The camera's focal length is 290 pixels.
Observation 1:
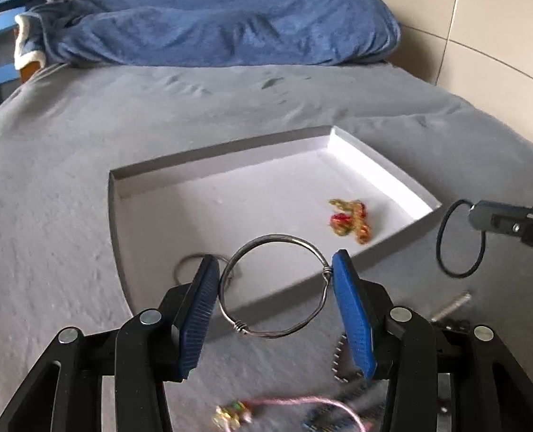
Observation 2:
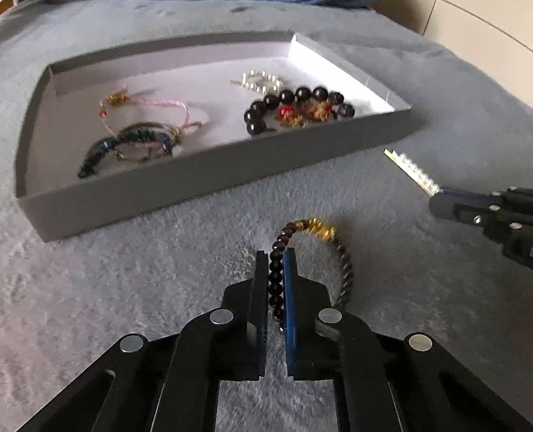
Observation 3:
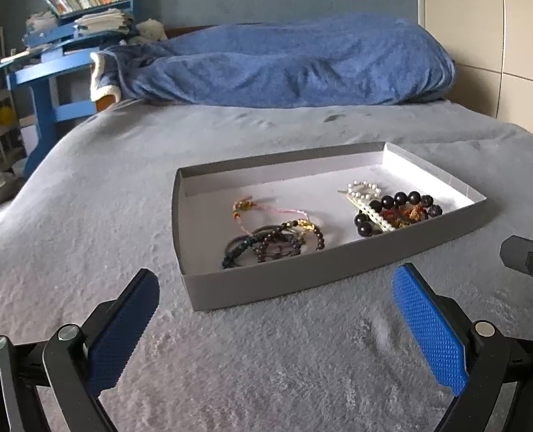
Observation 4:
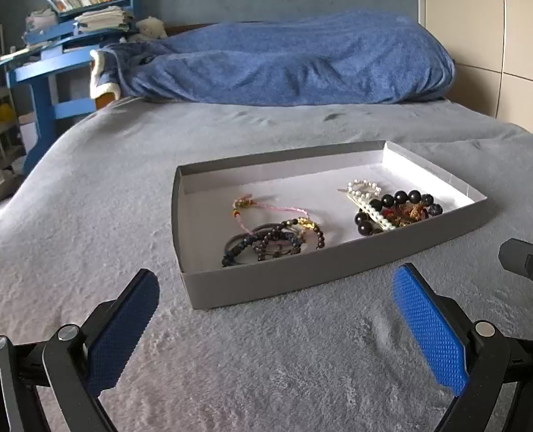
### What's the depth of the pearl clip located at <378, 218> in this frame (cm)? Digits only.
26

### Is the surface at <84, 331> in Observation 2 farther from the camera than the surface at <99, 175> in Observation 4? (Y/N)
N

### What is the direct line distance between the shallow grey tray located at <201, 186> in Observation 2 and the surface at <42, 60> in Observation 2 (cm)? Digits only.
35

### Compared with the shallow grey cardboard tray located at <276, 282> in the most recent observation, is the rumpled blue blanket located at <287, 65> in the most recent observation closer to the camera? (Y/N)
N

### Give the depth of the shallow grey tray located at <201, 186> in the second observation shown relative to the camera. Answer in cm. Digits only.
16

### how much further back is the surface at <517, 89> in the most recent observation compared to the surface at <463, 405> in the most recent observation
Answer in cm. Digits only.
91

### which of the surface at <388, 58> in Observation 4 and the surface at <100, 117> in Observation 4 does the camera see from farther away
surface at <388, 58> in Observation 4

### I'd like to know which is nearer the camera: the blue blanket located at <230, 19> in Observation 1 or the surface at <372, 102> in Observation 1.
surface at <372, 102> in Observation 1

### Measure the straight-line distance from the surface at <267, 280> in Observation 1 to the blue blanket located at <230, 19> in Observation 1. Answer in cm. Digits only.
88

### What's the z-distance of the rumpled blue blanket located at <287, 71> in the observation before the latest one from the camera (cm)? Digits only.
91

